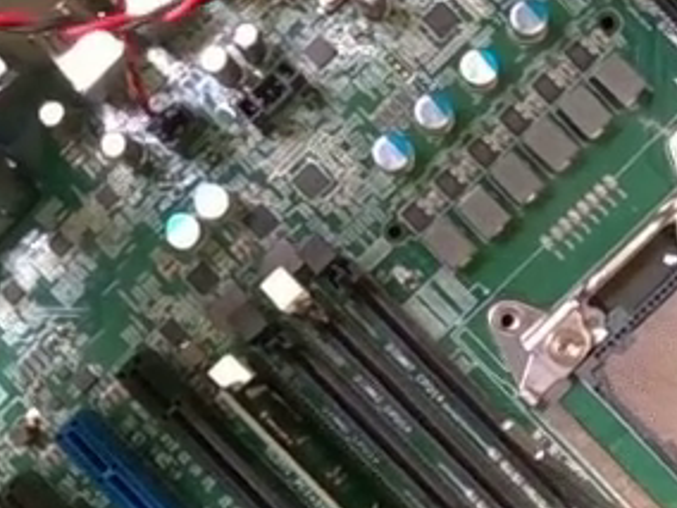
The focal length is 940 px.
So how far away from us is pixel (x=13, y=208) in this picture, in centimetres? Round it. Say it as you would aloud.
twenty-two centimetres
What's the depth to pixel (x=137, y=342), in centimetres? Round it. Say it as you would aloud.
twenty-two centimetres
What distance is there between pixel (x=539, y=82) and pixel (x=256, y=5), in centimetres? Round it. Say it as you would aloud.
seven centimetres
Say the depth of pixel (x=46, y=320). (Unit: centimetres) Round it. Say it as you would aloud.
twenty-three centimetres
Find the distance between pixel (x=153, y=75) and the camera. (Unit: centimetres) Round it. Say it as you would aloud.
twenty-two centimetres
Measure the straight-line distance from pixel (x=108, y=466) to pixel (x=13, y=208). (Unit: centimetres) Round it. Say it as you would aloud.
six centimetres
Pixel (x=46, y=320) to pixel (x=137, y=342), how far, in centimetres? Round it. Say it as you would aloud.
two centimetres
